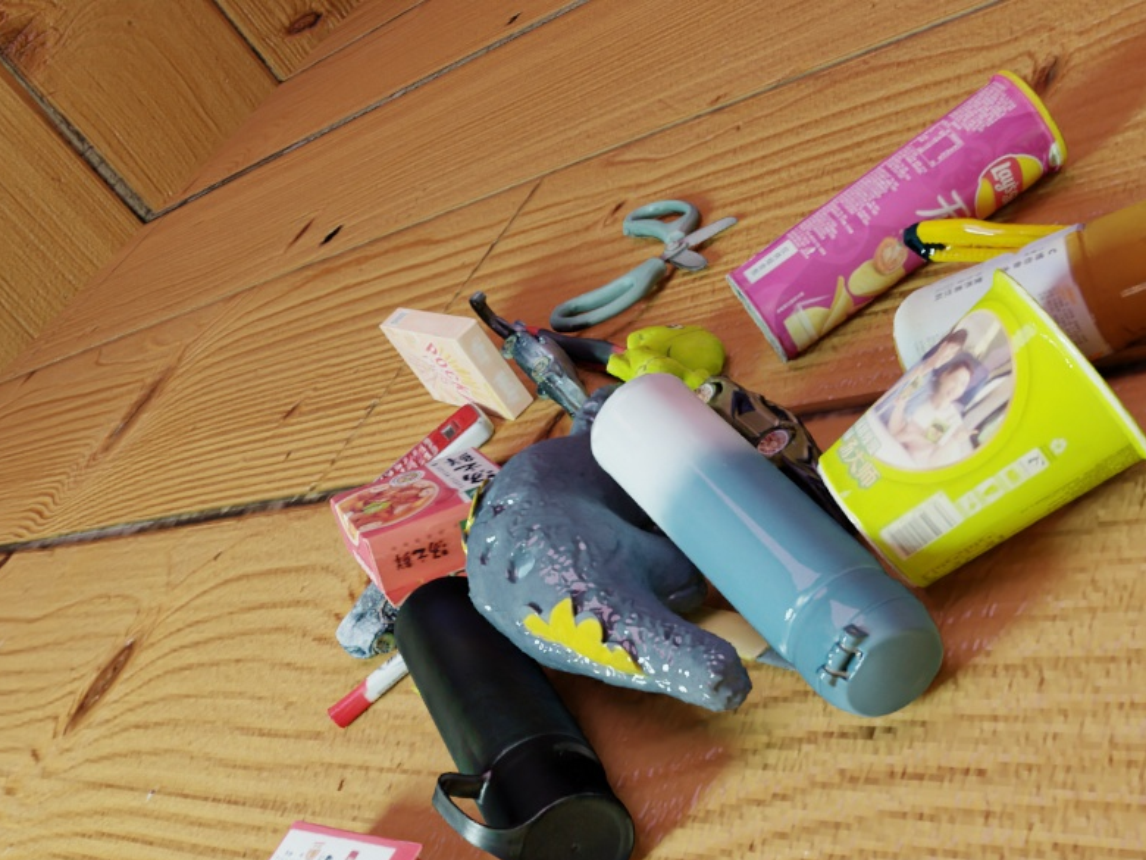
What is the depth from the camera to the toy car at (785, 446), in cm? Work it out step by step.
Opposite edges: (697, 386), (855, 531)
Actual span across the line of sight ≈ 11.8 cm
Span in pixels = √((855 - 697)² + (531 - 386)²) = 214 px
Focal length ≈ 1350 px
Depth = focal length × actual span / span in pixels = 1350 × 11.8 / 214 = 74.4 cm
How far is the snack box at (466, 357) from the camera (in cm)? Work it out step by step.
Opposite edges: (418, 310), (504, 419)
Actual span across the line of sight ≈ 11.5 cm
Span in pixels = √((504 - 418)² + (419 - 310)²) = 139 px
Depth = focal length × actual span / span in pixels = 1350 × 11.5 / 139 = 111.7 cm
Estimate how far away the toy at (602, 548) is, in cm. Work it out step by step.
Opposite edges: (535, 442), (726, 710)
Actual span across the line of sight ≈ 18.6 cm
Span in pixels = √((726 - 535)² + (710 - 442)²) = 329 px
Depth = focal length × actual span / span in pixels = 1350 × 18.6 / 329 = 76.3 cm
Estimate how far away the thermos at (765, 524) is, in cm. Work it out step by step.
Opposite edges: (612, 393), (918, 697)
Actual span across the line of sight ≈ 20.9 cm
Span in pixels = √((918 - 612)² + (697 - 393)²) = 431 px
Depth = focal length × actual span / span in pixels = 1350 × 20.9 / 431 = 65.5 cm
